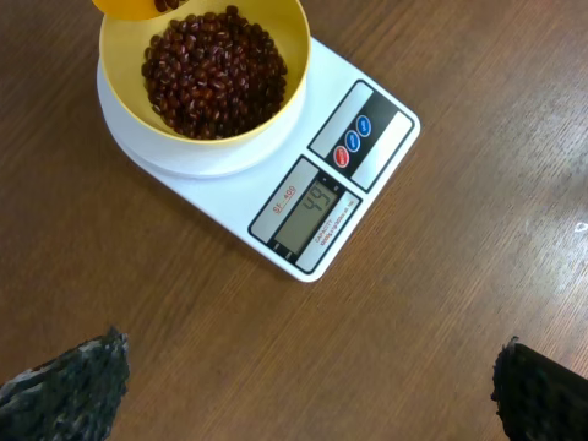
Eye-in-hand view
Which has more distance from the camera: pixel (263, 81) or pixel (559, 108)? pixel (559, 108)
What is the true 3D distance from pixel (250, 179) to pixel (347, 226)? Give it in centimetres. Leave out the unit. 7.7
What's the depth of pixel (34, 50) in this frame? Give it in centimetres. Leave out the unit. 31.9
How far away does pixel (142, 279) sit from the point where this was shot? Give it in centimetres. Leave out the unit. 29.7
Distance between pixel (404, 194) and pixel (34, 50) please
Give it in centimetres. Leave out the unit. 30.9
